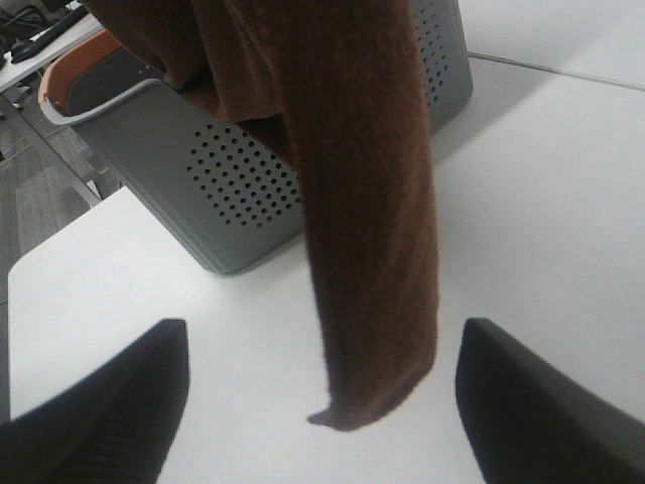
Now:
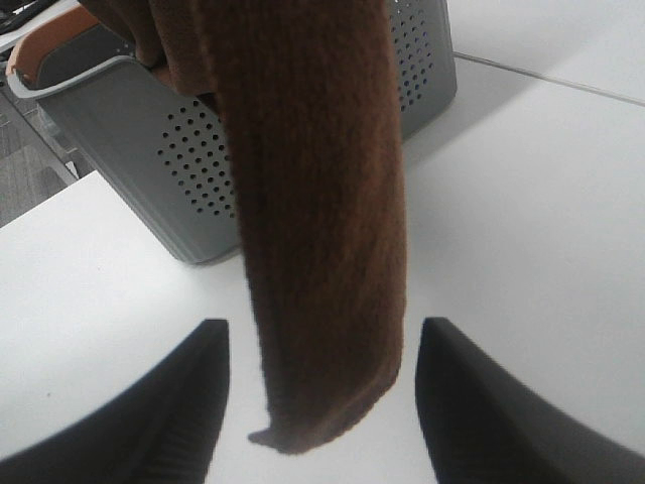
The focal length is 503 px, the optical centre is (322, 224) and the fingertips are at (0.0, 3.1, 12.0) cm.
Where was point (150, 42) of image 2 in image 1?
[181, 67]
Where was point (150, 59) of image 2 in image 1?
[180, 83]
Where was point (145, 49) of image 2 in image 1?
[175, 73]
